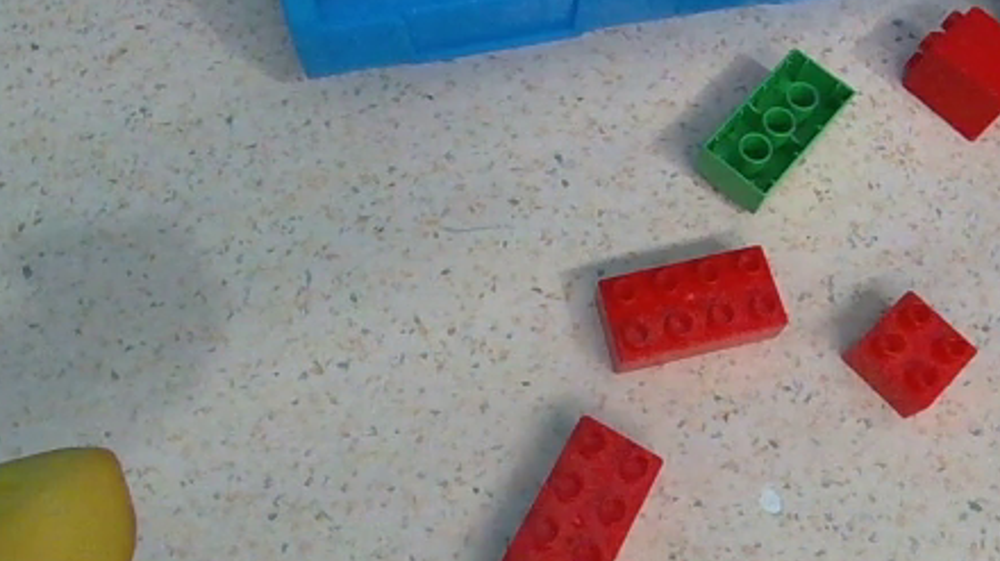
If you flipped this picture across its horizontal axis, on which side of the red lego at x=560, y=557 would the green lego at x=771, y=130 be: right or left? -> right
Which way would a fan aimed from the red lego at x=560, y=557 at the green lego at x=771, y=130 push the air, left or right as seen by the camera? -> right
